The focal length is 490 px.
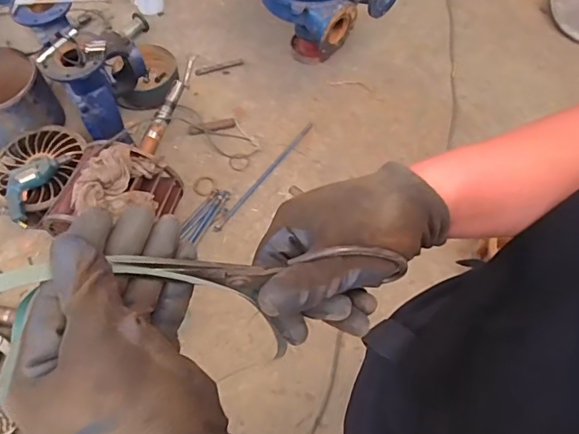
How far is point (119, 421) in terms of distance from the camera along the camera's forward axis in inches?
8.49

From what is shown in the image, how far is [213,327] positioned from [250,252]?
0.28 meters

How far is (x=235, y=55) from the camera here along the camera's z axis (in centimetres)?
195.2

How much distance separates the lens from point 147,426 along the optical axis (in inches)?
8.57

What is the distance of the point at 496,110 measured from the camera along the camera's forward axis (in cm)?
191.6

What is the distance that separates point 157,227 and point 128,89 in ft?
5.03

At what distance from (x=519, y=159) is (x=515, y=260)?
7.6cm

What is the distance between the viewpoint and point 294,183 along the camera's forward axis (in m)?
1.72

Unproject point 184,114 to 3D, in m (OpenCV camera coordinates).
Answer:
(-0.396, -0.386, 1.785)

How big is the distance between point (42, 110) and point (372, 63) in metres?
1.28

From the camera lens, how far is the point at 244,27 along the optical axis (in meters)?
2.04

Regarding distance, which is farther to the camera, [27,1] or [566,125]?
[27,1]

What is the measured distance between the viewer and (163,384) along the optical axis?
0.743 feet

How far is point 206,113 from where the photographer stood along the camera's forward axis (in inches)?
71.16

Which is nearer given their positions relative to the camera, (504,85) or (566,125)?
(566,125)

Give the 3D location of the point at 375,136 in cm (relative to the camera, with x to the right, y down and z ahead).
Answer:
(31.0, -29.7, 179.0)

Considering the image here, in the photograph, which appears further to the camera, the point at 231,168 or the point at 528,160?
the point at 231,168

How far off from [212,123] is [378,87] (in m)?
0.68

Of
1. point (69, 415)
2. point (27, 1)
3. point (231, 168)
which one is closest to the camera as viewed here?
point (69, 415)

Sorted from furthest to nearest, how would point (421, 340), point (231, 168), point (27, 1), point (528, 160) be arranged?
point (231, 168), point (27, 1), point (421, 340), point (528, 160)

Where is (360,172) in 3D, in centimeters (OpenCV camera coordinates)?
(25.4, -16.7, 179.4)

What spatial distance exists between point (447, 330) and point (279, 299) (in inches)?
6.59

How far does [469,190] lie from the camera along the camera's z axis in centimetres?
35.0
